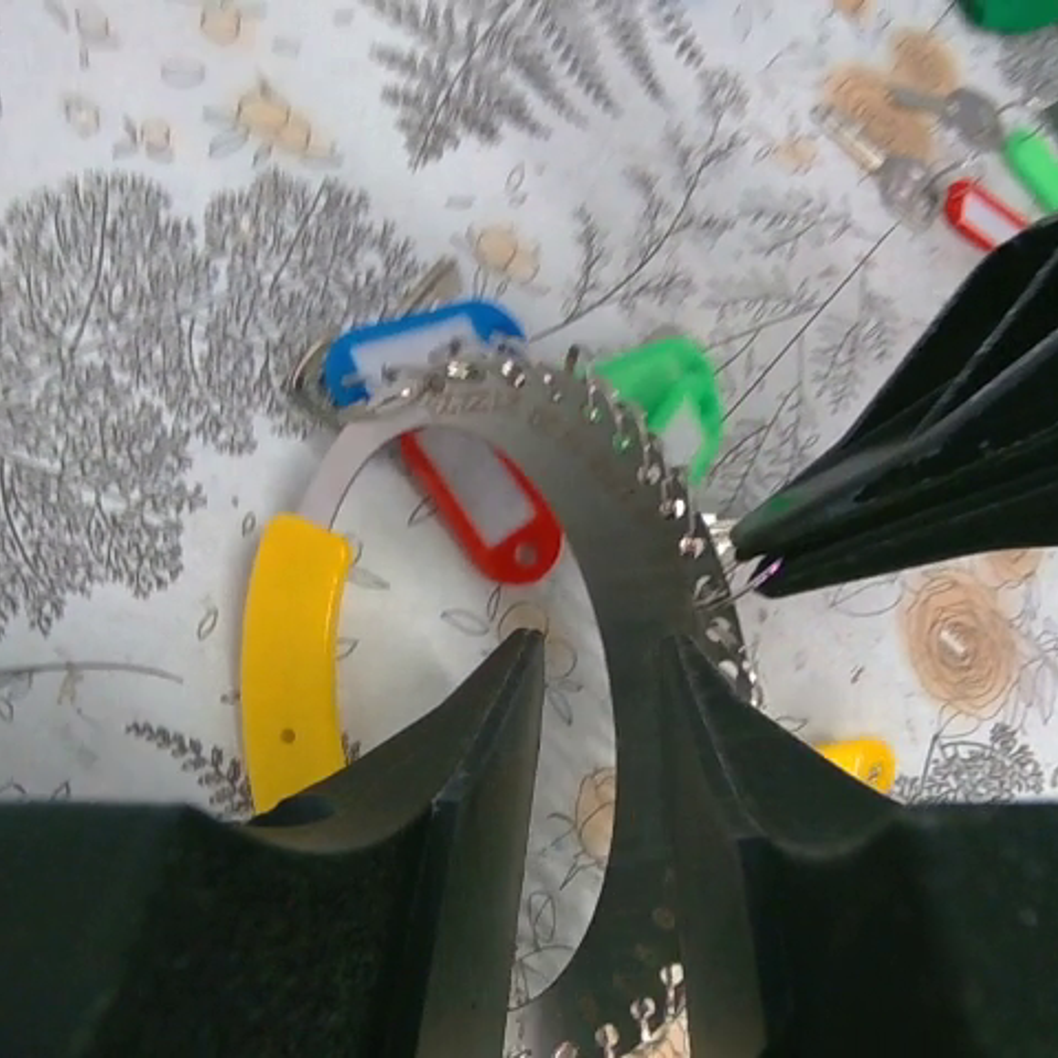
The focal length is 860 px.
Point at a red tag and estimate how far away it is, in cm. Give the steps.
Position in the image: (503, 523)
Opposite edges: (439, 428), (539, 578)
Size in the image = √((539 - 439)² + (578 - 428)²) = 180 px
True size ≈ 3.9 cm
Distance = focal length × true size / size in the image = 860 × 3.9 / 180 = 18.6 cm
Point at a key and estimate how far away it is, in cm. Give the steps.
Position in the image: (904, 181)
Opposite edges: (827, 107), (935, 214)
Size in the image = √((935 - 827)² + (214 - 107)²) = 152 px
True size ≈ 5.0 cm
Distance = focal length × true size / size in the image = 860 × 5.0 / 152 = 28.3 cm
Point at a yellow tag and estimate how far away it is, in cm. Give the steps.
Position in the image: (292, 737)
Opposite edges: (241, 661), (333, 663)
Size in the image = √((333 - 241)² + (663 - 661)²) = 92 px
True size ≈ 1.6 cm
Distance = focal length × true size / size in the image = 860 × 1.6 / 92 = 15.0 cm
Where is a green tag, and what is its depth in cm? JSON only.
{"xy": [1037, 166], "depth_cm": 30.7}
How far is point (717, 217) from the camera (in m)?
0.24
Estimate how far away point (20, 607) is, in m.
0.15
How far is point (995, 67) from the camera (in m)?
0.32
